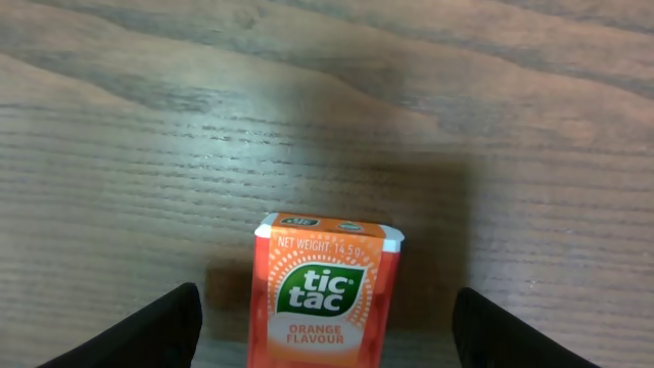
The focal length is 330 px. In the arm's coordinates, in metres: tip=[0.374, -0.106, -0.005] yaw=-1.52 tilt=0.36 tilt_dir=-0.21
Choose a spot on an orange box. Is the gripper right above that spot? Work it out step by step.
Orange box: at (326, 296)
Where the gripper would land: (320, 307)
Offset right in the picture ≈ 0.001 m
Offset up in the picture ≈ 0.008 m
Picture right, in the arm's axes = (cos(yaw), sin(yaw)) = (cos(-1.52), sin(-1.52)) = (0.051, -0.999)
Picture up, in the arm's axes = (-sin(yaw), cos(yaw)) = (0.999, 0.051)
Move = offset right × picture right + offset up × picture up = 0.001 × (0.051, -0.999) + 0.008 × (0.999, 0.051) = (0.008, -0.001) m
Target = tip + move = (0.374, -0.106) + (0.008, -0.001) = (0.382, -0.107) m
Length of the move = √(0.008² + (-0.001)²) = 0.008 m
Lined up (within 0.02 m)? 0.008 < 0.02, so yes
